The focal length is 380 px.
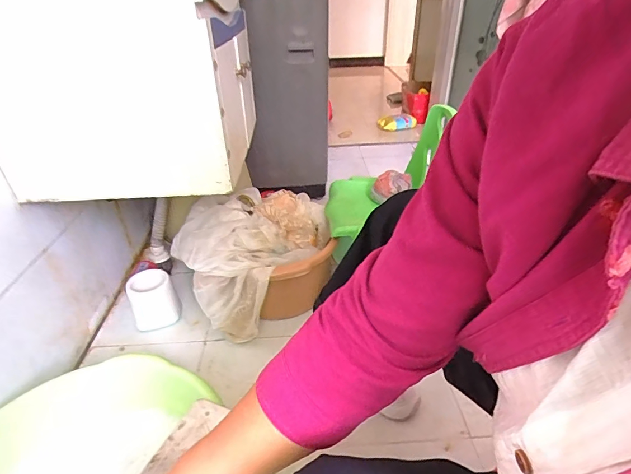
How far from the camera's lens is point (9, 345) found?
2.500 ft

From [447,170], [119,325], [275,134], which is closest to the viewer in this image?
[447,170]

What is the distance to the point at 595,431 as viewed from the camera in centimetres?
18.2

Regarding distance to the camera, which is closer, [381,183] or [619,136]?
[619,136]

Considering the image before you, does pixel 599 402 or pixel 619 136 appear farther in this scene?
pixel 599 402

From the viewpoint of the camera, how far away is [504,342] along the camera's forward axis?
24.3 cm

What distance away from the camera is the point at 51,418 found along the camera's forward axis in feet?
2.229

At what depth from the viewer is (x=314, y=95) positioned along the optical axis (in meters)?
1.406

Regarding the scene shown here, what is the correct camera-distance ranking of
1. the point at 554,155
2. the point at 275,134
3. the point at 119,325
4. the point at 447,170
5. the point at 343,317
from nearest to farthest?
the point at 554,155 < the point at 447,170 < the point at 343,317 < the point at 119,325 < the point at 275,134

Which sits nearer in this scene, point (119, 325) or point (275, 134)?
point (119, 325)

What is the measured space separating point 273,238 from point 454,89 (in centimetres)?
142.2

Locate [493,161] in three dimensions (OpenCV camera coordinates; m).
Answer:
(0.094, -0.040, 0.204)

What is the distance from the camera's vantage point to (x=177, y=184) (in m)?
0.782

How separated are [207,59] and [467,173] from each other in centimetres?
70.5

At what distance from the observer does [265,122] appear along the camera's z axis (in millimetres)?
1296

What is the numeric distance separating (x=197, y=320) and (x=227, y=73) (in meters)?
0.647

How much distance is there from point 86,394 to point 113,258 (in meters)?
0.551

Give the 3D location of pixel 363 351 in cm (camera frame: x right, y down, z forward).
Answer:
(4.0, 9.5, 32.0)

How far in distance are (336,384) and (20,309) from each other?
0.770 m

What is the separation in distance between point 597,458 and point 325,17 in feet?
4.541

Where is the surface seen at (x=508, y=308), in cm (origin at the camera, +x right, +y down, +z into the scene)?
(11.5, 4.3, 23.0)

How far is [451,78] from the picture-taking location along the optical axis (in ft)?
6.103

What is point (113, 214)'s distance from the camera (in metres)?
1.156
